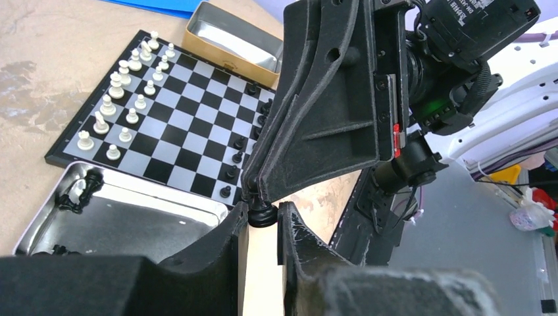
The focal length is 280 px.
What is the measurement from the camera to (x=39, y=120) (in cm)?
36.9

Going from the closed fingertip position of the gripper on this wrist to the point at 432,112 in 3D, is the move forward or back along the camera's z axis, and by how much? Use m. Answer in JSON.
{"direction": "forward", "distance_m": 0.108}

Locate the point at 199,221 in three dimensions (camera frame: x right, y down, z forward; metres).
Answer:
(-0.118, 0.085, 0.395)

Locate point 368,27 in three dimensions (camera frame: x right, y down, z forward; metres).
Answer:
(0.047, -0.073, 0.153)

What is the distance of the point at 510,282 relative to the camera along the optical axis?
617 mm

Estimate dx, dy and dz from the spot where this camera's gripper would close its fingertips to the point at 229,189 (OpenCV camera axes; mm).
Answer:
(-69, 16, 262)

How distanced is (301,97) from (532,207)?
2.829 feet

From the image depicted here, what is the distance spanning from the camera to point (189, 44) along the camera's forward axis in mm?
511

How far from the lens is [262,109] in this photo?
20.75 inches

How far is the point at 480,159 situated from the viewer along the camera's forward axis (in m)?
0.749

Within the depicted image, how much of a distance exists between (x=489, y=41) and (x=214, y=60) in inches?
17.66

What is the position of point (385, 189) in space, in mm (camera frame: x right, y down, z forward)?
(203, 56, 558)

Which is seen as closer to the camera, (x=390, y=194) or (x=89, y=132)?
(x=89, y=132)

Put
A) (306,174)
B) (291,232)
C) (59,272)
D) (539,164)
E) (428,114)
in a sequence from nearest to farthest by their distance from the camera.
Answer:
1. (59,272)
2. (291,232)
3. (306,174)
4. (428,114)
5. (539,164)

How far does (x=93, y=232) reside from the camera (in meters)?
0.334

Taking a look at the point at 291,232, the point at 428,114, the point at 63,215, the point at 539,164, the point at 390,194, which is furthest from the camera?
the point at 539,164

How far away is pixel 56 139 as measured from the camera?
35.2 cm

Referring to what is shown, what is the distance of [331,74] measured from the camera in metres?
0.144

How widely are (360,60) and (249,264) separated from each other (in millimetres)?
124

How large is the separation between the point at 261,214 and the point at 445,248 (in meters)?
0.588

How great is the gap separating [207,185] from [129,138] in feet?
0.409

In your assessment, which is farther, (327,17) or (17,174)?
(17,174)

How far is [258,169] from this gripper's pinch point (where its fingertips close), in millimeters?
25

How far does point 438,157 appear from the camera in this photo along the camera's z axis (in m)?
0.455

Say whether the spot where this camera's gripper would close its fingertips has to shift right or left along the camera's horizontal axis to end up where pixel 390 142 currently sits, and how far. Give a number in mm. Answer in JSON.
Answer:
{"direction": "right", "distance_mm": 70}

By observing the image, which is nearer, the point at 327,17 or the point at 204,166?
the point at 327,17

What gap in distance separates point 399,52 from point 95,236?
371 mm
